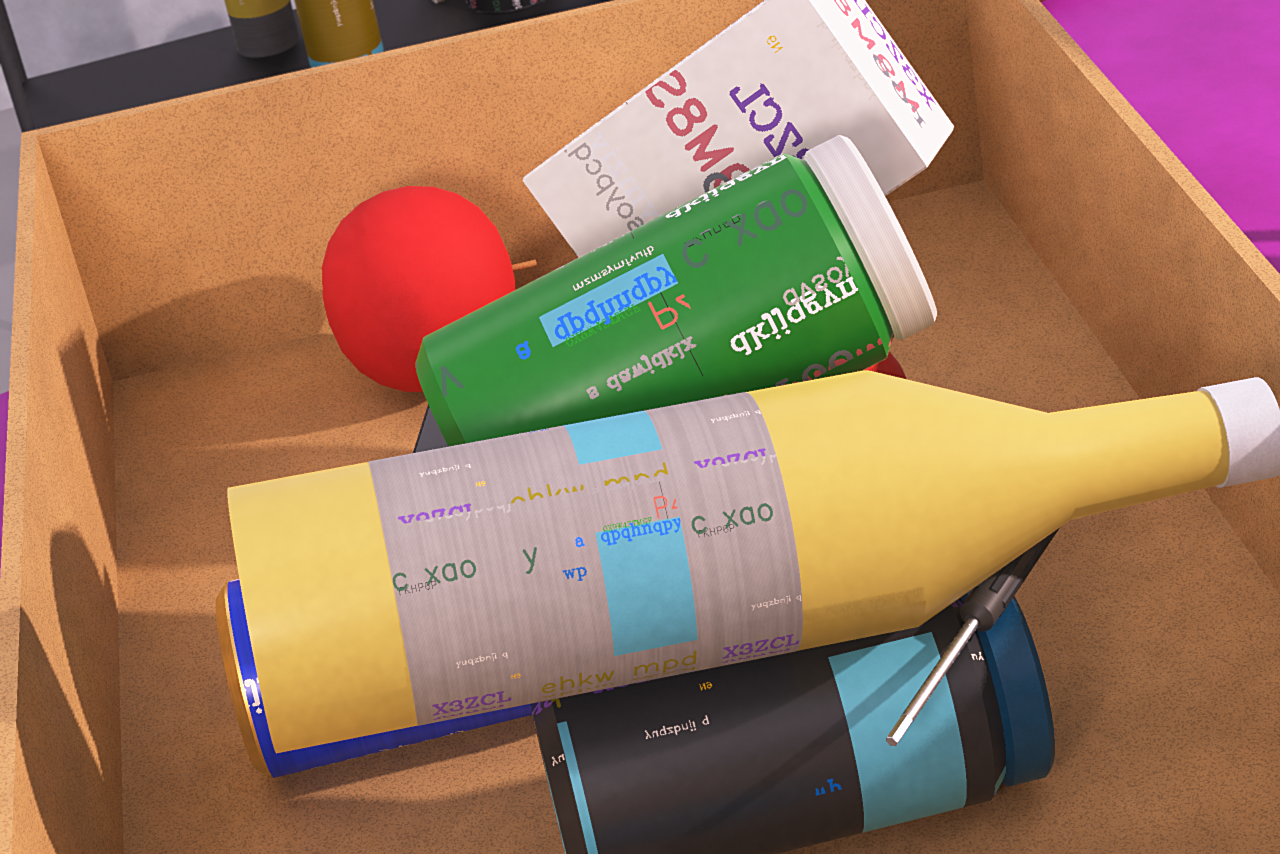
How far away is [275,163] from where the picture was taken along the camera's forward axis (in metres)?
1.081

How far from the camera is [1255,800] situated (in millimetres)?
782

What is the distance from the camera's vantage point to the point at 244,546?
706 mm

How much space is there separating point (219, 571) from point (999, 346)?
0.314 meters

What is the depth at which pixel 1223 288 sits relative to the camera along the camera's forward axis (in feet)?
2.779

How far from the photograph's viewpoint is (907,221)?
112.5 cm

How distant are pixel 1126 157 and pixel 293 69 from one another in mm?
1590

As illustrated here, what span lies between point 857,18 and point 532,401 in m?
0.208

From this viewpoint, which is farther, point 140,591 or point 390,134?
point 390,134

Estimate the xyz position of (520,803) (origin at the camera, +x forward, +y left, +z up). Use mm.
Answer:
(835, 38, -120)

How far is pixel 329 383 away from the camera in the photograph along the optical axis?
1086mm

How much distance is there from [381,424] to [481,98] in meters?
0.144

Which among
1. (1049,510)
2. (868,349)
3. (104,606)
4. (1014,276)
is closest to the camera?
(1049,510)

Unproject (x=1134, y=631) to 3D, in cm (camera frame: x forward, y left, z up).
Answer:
(86.0, -16.3, -6.7)

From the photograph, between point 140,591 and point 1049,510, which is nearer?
point 1049,510

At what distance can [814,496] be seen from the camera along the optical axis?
0.719 metres

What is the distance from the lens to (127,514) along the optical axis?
3.358ft
